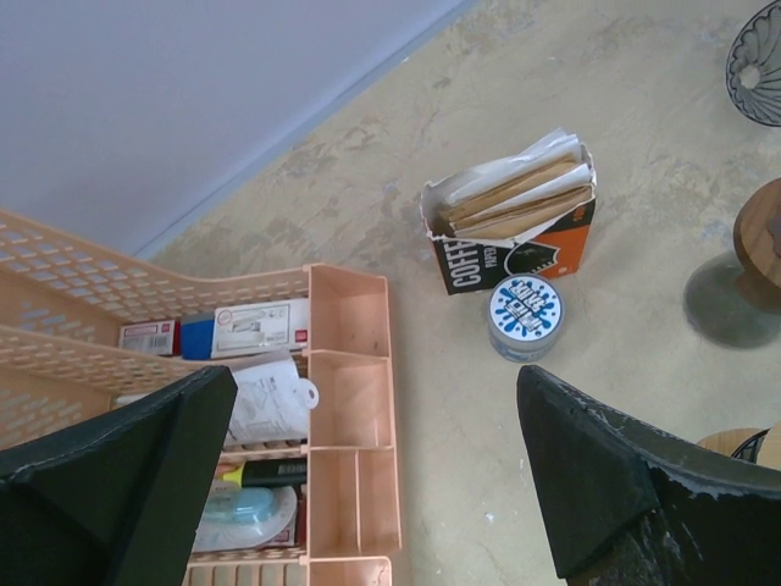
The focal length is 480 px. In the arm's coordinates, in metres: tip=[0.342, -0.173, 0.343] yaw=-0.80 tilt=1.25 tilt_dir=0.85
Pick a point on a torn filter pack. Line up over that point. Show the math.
Torn filter pack: at (514, 214)
Where the gripper would land: (459, 461)
Gap right in the image ~ 0.065 m
Gap up in the image ~ 0.181 m
Image right, in the arm's axes = (cos(yaw), sin(yaw)) = (cos(-0.80), sin(-0.80)) = (0.697, -0.717)
Image up, in the arm's axes = (-sin(yaw), cos(yaw)) = (0.717, 0.697)
Move = gap right * image right + gap up * image up = 0.065 * (0.697, -0.717) + 0.181 * (0.717, 0.697) = (0.175, 0.080) m
New position = tip + move = (0.342, -0.173) + (0.175, 0.080) = (0.517, -0.093) m
Length of the move = sqrt(0.175**2 + 0.080**2) = 0.192 m
Lined up already (within 0.02 m)? 0.192 >= 0.02, so no
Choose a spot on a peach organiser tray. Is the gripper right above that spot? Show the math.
Peach organiser tray: at (71, 292)
Where the gripper would land: (459, 461)
Gap right in the image ~ -0.357 m
Gap up in the image ~ 0.150 m
Image right, in the arm's axes = (cos(yaw), sin(yaw)) = (cos(-0.80), sin(-0.80)) = (0.697, -0.717)
Image up, in the arm's axes = (-sin(yaw), cos(yaw)) = (0.717, 0.697)
Move = gap right * image right + gap up * image up = -0.357 * (0.697, -0.717) + 0.150 * (0.717, 0.697) = (-0.141, 0.361) m
New position = tip + move = (0.342, -0.173) + (-0.141, 0.361) = (0.201, 0.188) m
Length of the move = sqrt((-0.141)**2 + 0.361**2) = 0.388 m
Lined up (within 0.02 m)? 0.388 >= 0.02, so no
